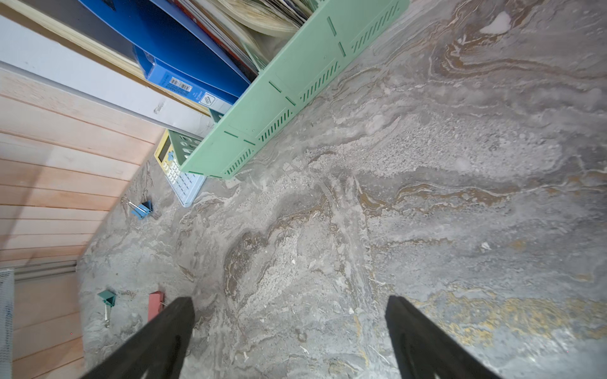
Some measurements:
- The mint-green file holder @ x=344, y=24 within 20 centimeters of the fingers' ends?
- No.
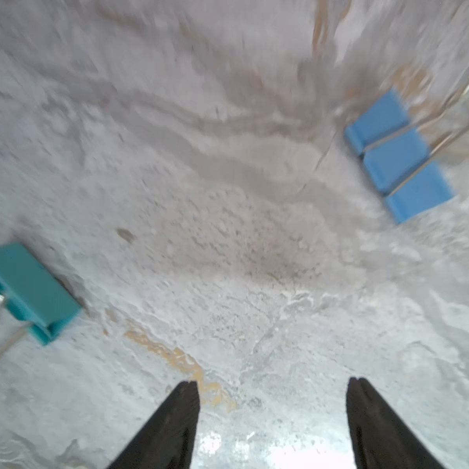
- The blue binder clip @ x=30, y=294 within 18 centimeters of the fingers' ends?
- Yes.
